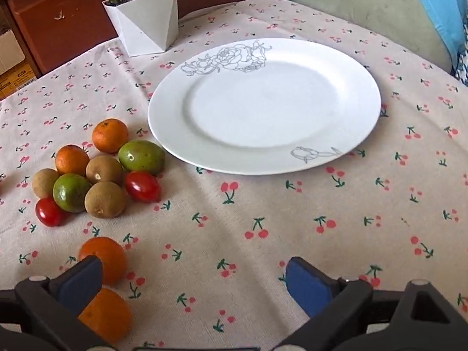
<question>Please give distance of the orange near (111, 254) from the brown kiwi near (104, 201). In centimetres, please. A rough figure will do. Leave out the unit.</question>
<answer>4</answer>
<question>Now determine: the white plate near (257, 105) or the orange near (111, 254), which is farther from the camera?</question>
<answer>white plate</answer>
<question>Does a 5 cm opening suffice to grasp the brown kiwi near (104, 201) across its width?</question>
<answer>Yes</answer>
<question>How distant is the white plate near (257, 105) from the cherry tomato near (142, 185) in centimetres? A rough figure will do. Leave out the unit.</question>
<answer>12</answer>
